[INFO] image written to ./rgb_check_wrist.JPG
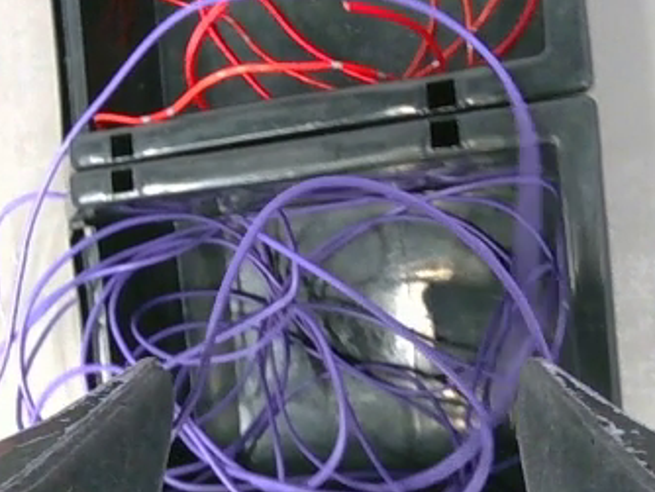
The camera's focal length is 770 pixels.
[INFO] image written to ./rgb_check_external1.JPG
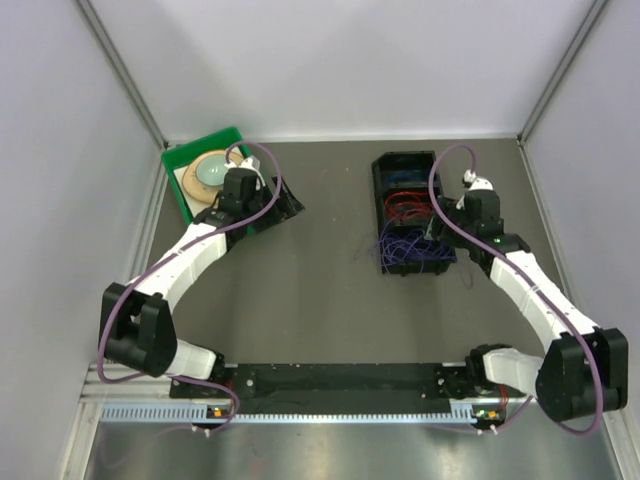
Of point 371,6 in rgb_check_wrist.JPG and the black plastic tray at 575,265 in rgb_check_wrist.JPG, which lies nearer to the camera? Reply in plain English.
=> The black plastic tray at 575,265 in rgb_check_wrist.JPG.
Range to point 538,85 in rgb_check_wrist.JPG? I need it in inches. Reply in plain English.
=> 6.9 inches from the camera.
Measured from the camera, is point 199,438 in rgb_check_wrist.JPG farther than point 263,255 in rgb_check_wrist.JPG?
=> no
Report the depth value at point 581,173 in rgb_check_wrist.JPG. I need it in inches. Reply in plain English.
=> The depth is 6.8 inches.
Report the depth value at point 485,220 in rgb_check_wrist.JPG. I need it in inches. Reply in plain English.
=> It's roughly 10.0 inches from the lens.
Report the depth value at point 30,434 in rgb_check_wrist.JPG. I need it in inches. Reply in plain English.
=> 4.1 inches from the camera.
